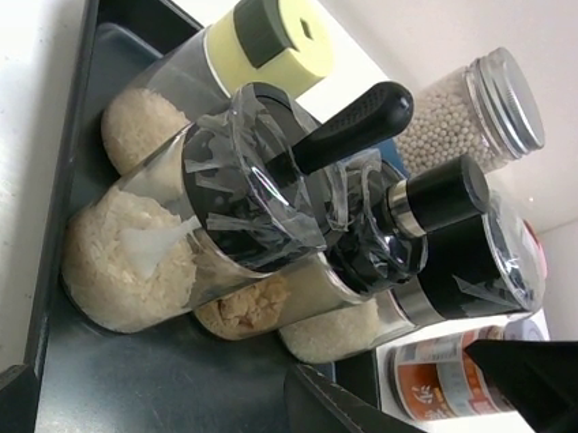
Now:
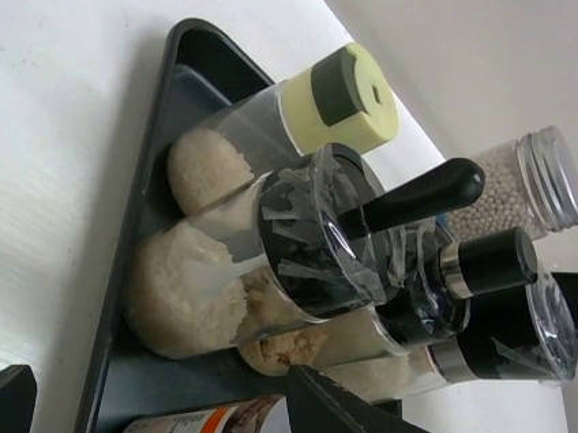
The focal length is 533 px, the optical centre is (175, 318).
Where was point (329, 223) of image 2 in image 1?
[253, 169]
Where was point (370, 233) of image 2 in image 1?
[302, 176]
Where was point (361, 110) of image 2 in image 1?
[289, 47]
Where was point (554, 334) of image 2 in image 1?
[515, 264]
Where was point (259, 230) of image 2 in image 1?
[185, 185]
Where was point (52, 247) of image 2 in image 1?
out of view
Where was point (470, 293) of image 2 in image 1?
[423, 230]
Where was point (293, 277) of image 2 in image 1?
[223, 230]
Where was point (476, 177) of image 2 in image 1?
[403, 101]
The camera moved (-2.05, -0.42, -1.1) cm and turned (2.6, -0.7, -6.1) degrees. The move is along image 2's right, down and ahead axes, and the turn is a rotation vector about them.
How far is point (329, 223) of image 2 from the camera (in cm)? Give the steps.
Same point in image 1: (253, 169)
Lens distortion: small
With the camera's turn undone = (253, 169) rotated by (-2.6, 0.7, 6.1) degrees = (273, 204)
Shift in x = 273 - 329 = -56 px
Pixels from centre = 273 - 175 = 98 px
Depth = (focal length · move right - pixels from centre · move ahead) / shift = (533 · (-2.05) - 98 · (-1.1)) / (-56) = (-1092.65 - (-107.8)) / (-56) = -984.85 / (-56) = 17.6 cm
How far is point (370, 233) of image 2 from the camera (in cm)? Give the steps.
Same point in image 1: (302, 176)
Lens distortion: small
With the camera's turn undone = (302, 176) rotated by (-2.6, 0.7, 6.1) degrees = (321, 216)
Shift in x = 321 - 370 = -49 px
Pixels from centre = 321 - 175 = 146 px
Depth = (focal length · move right - pixels from centre · move ahead) / shift = (533 · (-2.05) - 146 · (-1.1)) / (-49) = (-1092.65 - (-160.6)) / (-49) = -932.05 / (-49) = 19.0 cm
